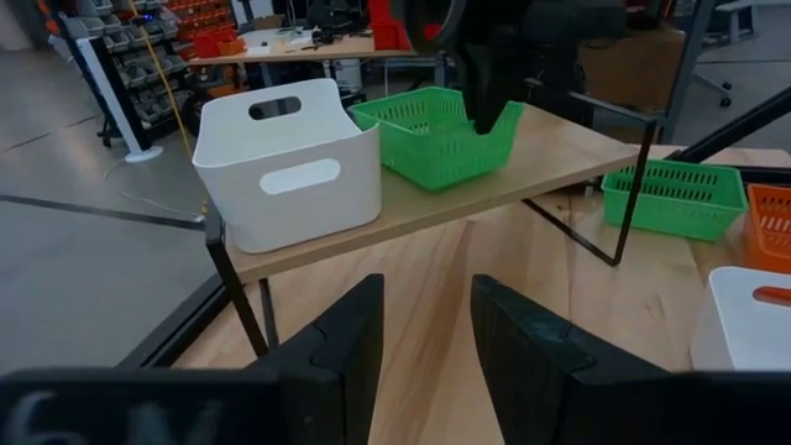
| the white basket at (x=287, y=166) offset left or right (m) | left by 0.087 |
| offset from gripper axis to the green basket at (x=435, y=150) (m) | right by 0.020, up by 0.001 |
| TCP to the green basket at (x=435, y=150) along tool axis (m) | 0.236 |
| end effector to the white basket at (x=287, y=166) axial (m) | 0.175 |
